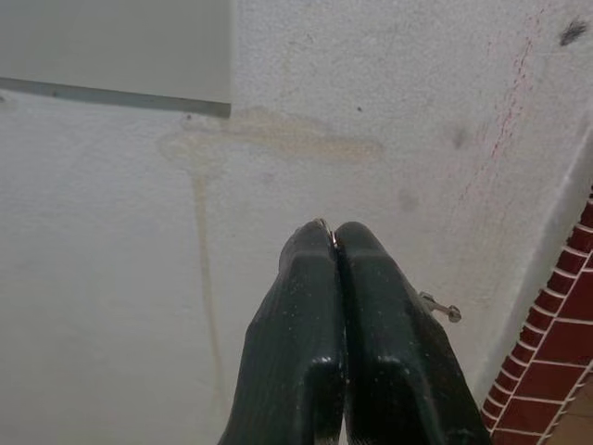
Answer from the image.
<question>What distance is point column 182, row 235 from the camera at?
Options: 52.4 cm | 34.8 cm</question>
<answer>34.8 cm</answer>
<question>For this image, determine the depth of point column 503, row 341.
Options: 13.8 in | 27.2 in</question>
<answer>13.8 in</answer>
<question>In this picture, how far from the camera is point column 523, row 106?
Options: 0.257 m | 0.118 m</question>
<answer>0.257 m</answer>
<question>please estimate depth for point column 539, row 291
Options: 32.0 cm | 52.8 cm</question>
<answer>32.0 cm</answer>
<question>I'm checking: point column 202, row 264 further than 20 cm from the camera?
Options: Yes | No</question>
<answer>Yes</answer>
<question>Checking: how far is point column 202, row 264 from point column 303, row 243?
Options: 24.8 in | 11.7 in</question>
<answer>11.7 in</answer>
